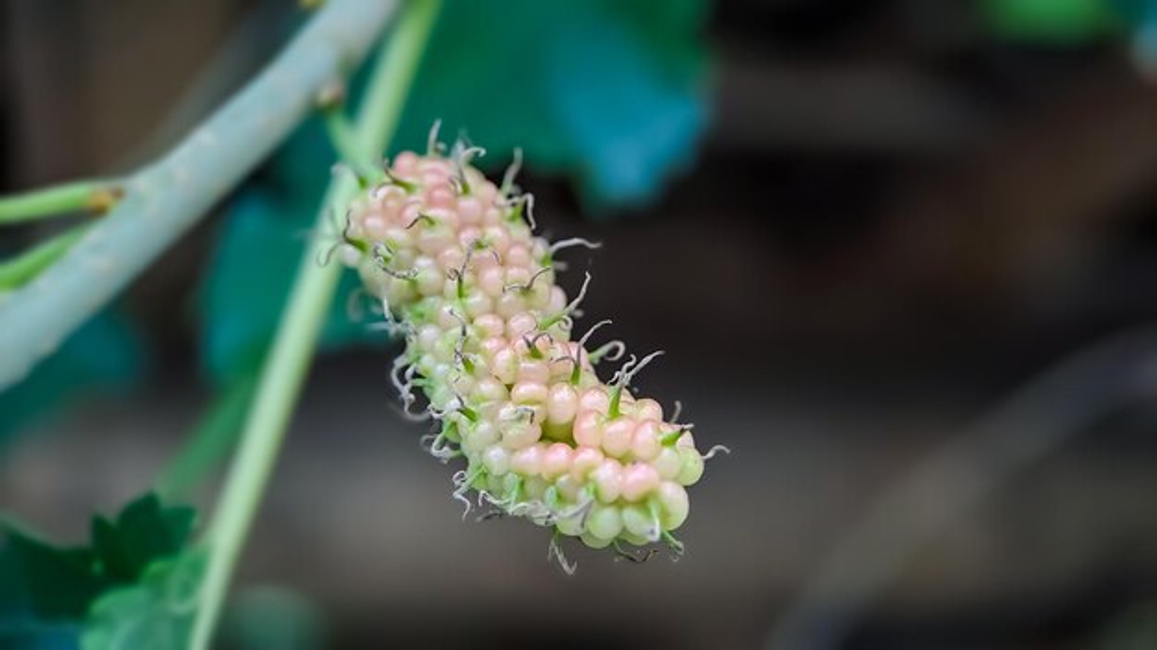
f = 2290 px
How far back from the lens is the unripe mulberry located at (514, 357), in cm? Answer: 13.0
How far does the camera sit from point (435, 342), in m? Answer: 0.135
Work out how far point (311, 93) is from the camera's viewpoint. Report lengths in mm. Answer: 152
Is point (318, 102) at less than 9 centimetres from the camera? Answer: No
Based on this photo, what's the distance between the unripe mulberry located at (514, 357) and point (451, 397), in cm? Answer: 0.5
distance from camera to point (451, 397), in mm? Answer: 132
